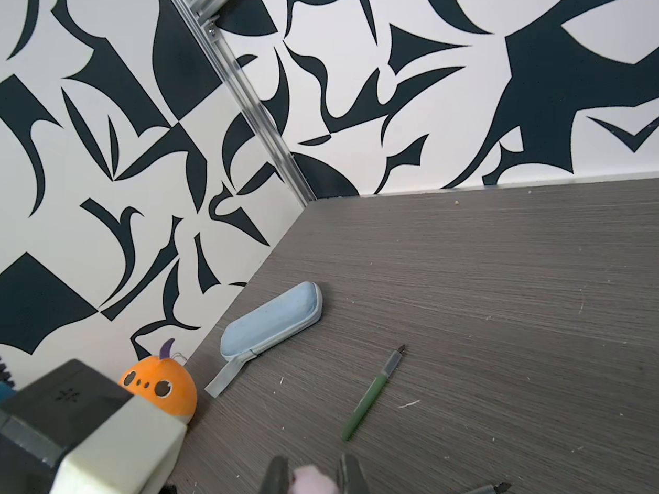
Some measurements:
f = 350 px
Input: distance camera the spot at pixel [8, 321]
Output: about 0.503 m
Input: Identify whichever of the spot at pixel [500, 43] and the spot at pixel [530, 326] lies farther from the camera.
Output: the spot at pixel [500, 43]
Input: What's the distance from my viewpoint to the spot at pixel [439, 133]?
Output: about 0.574 m
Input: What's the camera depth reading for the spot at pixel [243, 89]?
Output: about 0.738 m
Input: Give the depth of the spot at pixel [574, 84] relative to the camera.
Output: about 0.435 m
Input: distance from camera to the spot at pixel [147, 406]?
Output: about 0.109 m
